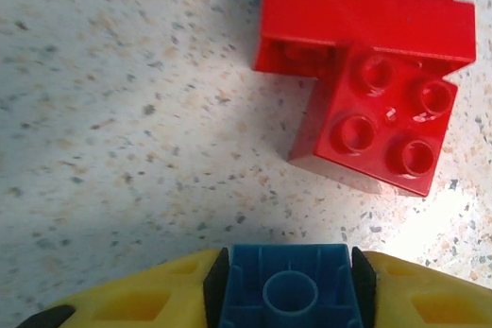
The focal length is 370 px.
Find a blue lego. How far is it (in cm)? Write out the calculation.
Position in the image: (272, 315)
Edges: (223, 302), (356, 302)
Size in pixels = 356 − 223 = 133 px
Actual size ≈ 2.9 cm
Depth = focal length × actual size ÷ size in pixels = 370 × 2.9 ÷ 133 = 8.1 cm
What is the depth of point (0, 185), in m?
0.111
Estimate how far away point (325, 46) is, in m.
0.107
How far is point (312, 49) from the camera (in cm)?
11.0
